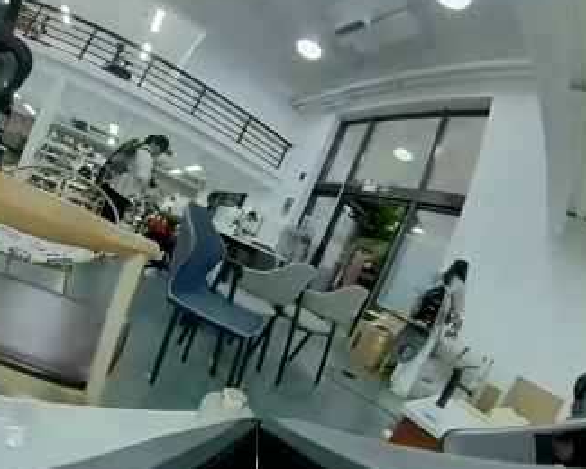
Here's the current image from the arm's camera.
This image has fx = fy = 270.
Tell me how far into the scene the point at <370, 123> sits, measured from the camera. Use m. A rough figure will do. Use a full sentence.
Seen from the camera, the point at <370, 123> lies at a depth of 5.9 m.
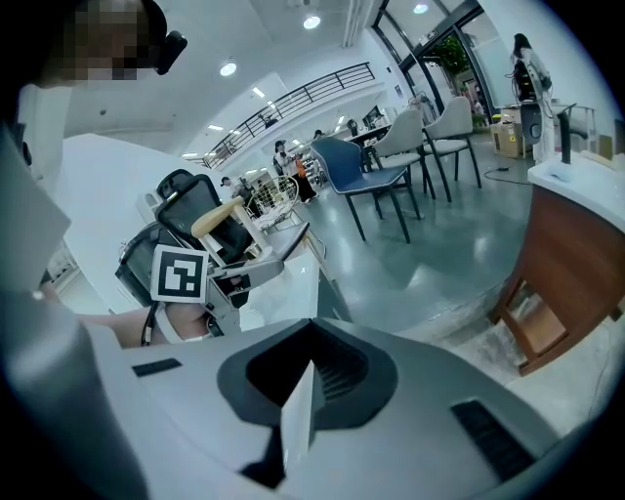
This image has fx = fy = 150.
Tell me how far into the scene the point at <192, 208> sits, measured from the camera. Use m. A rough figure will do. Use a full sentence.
Seen from the camera, the point at <192, 208> lies at a depth of 0.9 m.
